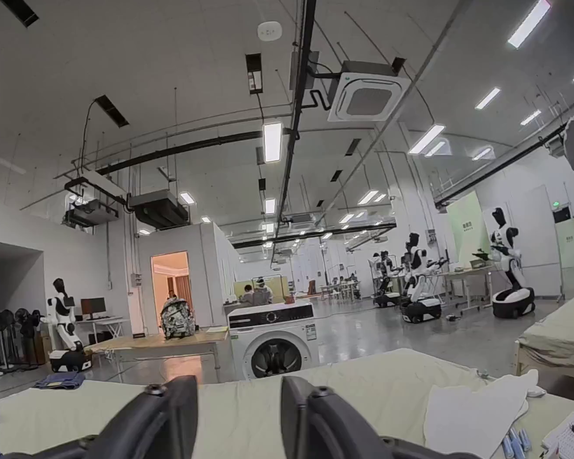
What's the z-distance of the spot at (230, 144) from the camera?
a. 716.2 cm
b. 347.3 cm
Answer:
a.
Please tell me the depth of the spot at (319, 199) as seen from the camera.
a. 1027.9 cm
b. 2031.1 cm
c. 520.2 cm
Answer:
a.
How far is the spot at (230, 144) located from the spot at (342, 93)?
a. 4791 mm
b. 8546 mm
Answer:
a.
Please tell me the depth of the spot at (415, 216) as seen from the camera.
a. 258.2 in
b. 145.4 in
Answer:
a.
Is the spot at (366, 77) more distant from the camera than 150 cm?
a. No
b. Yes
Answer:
b.
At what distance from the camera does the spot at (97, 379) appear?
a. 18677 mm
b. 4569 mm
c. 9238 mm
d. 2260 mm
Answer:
d.
